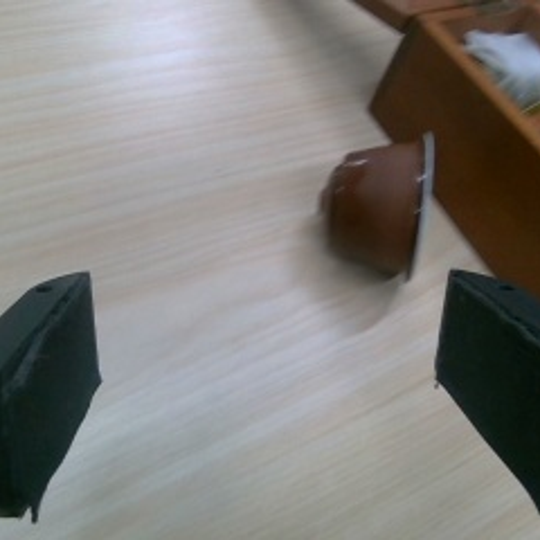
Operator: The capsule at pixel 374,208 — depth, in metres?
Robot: 0.170 metres
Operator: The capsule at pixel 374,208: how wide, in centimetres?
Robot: 3.6 centimetres
